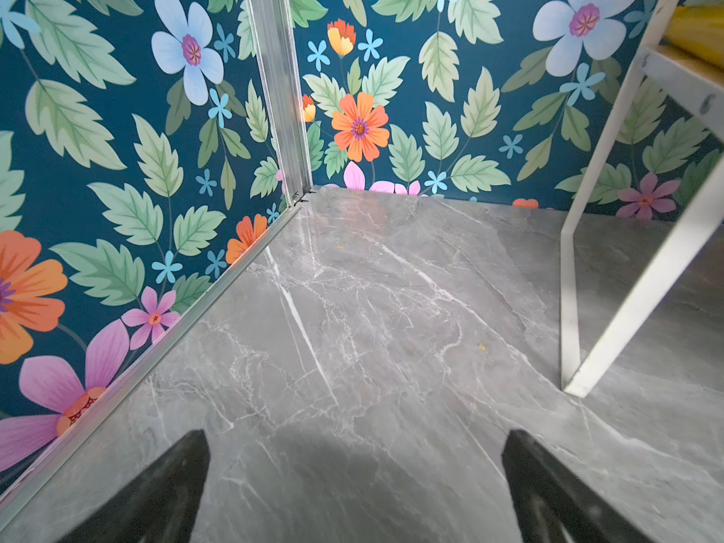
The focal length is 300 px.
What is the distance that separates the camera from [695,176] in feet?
1.172

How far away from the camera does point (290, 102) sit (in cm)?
44.1

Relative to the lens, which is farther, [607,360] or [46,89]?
[46,89]

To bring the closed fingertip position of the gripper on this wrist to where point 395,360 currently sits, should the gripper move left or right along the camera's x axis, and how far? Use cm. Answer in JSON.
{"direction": "right", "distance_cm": 2.7}

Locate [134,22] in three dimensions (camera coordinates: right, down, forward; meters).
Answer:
(-0.196, -0.201, 0.261)

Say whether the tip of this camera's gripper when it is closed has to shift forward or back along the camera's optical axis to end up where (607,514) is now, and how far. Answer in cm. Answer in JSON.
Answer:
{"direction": "back", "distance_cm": 3.3}

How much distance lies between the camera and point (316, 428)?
0.192 meters

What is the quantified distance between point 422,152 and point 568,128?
175 mm

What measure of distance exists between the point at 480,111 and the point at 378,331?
11.95 inches

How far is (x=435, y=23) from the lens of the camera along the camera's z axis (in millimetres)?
354

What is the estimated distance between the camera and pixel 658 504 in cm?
15.7

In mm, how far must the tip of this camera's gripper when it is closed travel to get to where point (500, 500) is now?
118

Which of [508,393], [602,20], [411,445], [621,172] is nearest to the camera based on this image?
[411,445]

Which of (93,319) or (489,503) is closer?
(489,503)

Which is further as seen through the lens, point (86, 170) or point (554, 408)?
point (86, 170)

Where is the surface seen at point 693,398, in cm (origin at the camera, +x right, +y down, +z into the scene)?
(21.5, 7.7, 19.8)

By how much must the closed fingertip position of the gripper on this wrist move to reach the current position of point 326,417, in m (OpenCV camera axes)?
(-0.022, 0.037, 0.104)

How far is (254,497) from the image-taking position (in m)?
0.164

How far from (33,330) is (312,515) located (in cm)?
24.3

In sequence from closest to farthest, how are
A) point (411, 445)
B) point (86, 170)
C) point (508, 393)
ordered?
1. point (411, 445)
2. point (508, 393)
3. point (86, 170)

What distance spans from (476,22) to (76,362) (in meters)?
0.504

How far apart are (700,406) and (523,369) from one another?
4.07 inches

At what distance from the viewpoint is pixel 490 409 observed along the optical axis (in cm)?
19.8

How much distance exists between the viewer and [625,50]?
32.0cm

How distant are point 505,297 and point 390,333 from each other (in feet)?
0.367

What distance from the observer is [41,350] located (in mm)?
229

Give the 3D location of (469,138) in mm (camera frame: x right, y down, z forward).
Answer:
(142, -166, 407)
